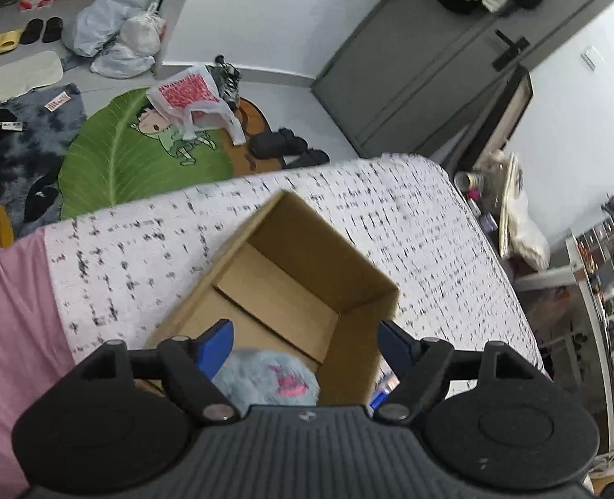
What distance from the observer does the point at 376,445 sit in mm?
49

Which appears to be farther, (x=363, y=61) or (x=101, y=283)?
(x=363, y=61)

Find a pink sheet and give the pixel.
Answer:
(15, 327)

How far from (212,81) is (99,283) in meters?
0.982

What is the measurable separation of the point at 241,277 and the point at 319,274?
3.14 inches

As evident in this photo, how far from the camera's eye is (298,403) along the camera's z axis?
21.0cm

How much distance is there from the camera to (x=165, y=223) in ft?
0.891

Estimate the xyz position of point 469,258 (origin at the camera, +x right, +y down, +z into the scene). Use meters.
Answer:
(0.361, 0.019, 0.598)

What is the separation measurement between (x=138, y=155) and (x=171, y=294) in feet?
2.394

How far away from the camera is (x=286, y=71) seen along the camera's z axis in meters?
1.346

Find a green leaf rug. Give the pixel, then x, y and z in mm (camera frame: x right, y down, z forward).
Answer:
(120, 152), at (-559, -291, 739)

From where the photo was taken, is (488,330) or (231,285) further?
(488,330)

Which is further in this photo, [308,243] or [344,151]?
[344,151]

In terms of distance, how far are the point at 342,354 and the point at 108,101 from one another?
3.593 ft

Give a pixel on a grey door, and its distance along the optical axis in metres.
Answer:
[422, 73], 1.112 metres

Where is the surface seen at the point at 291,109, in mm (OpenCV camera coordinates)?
(-76, -677, 1343)

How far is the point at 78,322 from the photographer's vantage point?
7.38 inches

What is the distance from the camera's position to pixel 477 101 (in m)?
0.983

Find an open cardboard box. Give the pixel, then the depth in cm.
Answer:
[294,266], 31.6 cm

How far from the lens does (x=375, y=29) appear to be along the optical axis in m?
1.176

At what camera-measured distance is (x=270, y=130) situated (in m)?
1.166
